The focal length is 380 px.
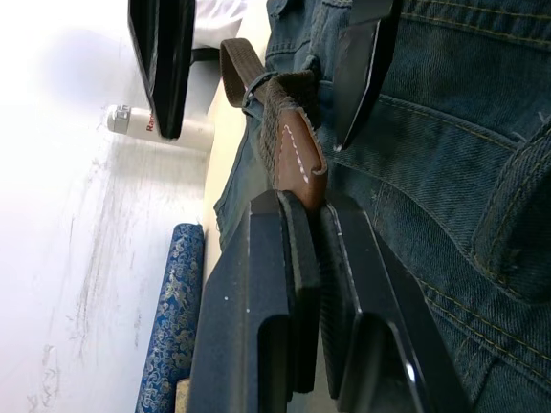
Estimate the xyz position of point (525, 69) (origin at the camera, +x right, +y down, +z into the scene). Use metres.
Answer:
(0.085, -0.047, 0.126)

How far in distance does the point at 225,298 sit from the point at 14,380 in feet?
2.107

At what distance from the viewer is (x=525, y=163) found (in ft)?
0.371

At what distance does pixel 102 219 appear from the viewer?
690 mm

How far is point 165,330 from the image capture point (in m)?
0.577

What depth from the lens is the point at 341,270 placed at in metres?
0.067

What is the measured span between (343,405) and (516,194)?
8.6cm

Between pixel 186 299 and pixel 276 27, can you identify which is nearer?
pixel 276 27

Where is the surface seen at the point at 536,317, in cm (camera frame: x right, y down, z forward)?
(8.3, 3.5, 12.0)

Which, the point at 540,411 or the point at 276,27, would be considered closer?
the point at 540,411

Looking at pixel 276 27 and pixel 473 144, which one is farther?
pixel 276 27

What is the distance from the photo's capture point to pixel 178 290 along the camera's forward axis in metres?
0.612

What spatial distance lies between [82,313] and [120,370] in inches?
4.36

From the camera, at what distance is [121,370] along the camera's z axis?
0.582 metres

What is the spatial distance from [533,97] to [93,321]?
652mm

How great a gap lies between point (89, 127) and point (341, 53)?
731 mm

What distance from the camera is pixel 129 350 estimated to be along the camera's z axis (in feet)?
1.968

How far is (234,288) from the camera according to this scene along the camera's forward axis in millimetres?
64

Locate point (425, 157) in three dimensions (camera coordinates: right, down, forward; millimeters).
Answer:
(65, -21, 164)

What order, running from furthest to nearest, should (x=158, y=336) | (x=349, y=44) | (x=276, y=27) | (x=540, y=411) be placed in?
(x=158, y=336) > (x=276, y=27) > (x=349, y=44) > (x=540, y=411)

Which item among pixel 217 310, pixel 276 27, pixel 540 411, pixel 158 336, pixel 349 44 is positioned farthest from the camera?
pixel 158 336

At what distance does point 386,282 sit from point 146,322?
637 mm

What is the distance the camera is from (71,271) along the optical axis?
63.0 cm
